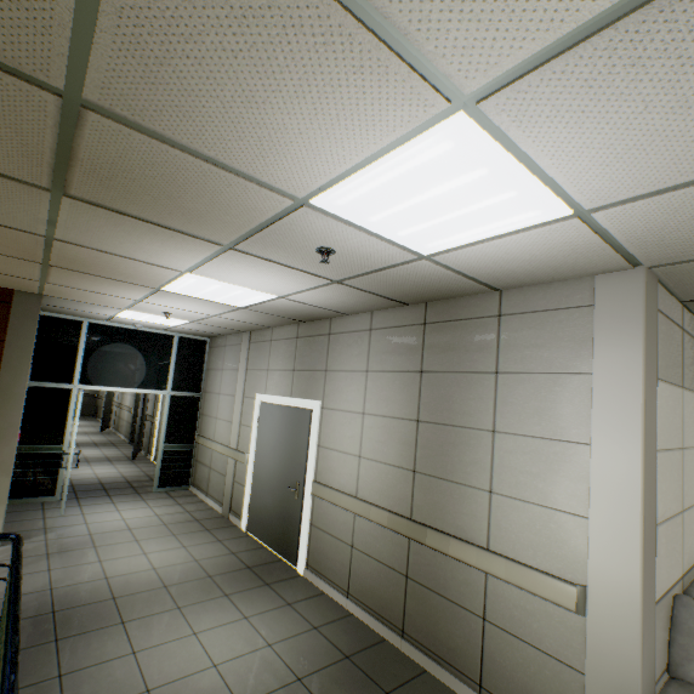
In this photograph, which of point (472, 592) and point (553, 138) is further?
point (472, 592)

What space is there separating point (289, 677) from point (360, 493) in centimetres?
170

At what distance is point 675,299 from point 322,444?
152 inches

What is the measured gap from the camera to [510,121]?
1363 millimetres

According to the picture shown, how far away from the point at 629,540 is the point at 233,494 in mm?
5894

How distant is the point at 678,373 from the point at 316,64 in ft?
11.7

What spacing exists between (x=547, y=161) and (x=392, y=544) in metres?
3.55

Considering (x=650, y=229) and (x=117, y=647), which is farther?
(x=117, y=647)

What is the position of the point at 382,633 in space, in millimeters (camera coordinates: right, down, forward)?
(351, 2805, 3719)

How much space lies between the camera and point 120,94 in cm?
142

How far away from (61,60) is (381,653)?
448 centimetres

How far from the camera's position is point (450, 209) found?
2005 mm

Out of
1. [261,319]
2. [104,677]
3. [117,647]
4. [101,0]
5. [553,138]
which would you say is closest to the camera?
[101,0]

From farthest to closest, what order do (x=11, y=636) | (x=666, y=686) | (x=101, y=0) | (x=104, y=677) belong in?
(x=104, y=677) → (x=666, y=686) → (x=11, y=636) → (x=101, y=0)

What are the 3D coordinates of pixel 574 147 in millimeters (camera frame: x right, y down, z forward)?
(852, -745, 1457)

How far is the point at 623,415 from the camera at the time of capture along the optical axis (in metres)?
2.47

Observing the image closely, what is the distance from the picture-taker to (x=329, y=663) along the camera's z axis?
3.28 meters

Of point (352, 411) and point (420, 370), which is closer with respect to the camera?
point (420, 370)

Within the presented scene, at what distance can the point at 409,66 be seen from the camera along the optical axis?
1.19m

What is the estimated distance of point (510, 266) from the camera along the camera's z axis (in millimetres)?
2712

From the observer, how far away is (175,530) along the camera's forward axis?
5952mm

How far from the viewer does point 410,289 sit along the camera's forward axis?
11.5 feet

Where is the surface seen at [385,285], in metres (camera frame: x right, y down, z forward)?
(0.34, -0.54, 3.46)
